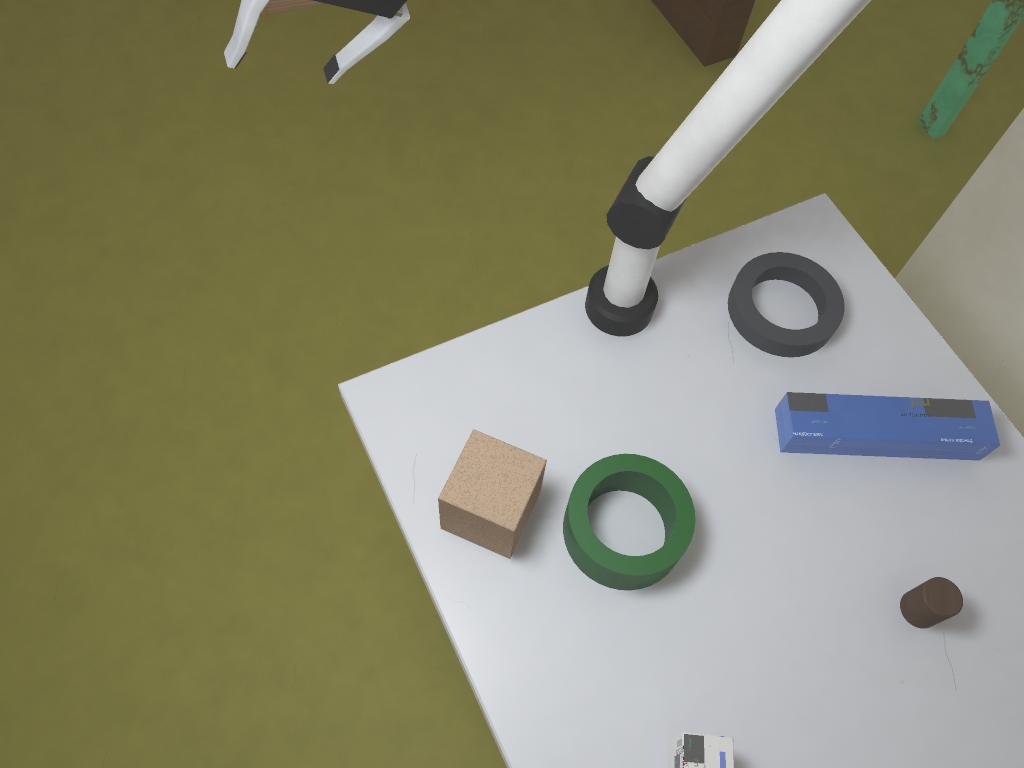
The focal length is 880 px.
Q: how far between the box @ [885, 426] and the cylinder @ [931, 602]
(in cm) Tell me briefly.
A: ~16cm
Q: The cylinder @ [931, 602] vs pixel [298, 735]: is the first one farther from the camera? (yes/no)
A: No.
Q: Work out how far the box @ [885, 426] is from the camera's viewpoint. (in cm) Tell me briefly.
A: Depth: 81cm.
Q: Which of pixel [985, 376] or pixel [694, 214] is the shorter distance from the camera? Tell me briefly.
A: Pixel [985, 376], by the look of it.
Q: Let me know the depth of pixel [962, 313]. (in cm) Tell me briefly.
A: Approximately 128cm.
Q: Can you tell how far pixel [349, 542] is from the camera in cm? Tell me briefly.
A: It's roughly 165cm from the lens.
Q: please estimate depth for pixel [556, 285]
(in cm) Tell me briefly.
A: 194cm or so.
